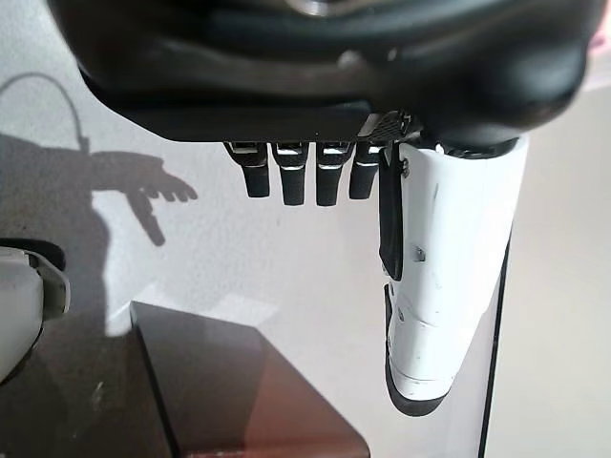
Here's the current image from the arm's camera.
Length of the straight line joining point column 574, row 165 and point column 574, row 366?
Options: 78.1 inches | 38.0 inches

38.0 inches

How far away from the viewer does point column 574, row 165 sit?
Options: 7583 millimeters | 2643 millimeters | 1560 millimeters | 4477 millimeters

1560 millimeters

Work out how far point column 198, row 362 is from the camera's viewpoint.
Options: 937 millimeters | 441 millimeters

441 millimeters

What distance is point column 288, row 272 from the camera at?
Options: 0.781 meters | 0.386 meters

0.781 meters

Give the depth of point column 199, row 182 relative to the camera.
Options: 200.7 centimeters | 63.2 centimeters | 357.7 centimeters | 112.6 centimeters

63.2 centimeters

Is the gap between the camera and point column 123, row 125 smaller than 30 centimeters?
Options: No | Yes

No

